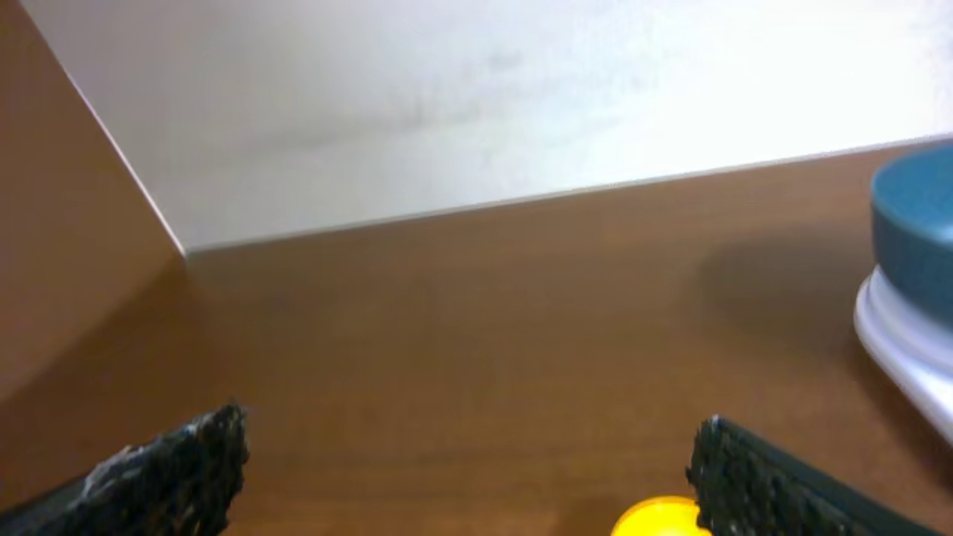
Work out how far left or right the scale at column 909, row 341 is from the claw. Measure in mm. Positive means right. 244
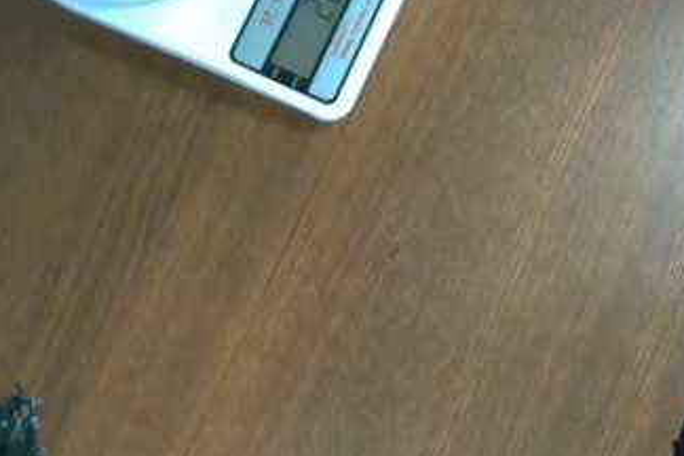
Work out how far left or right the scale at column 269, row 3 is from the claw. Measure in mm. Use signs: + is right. -47
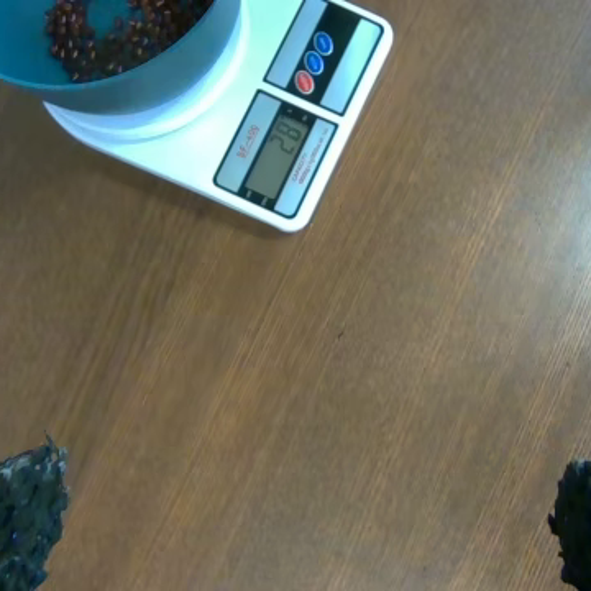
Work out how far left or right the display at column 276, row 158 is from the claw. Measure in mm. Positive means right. -26
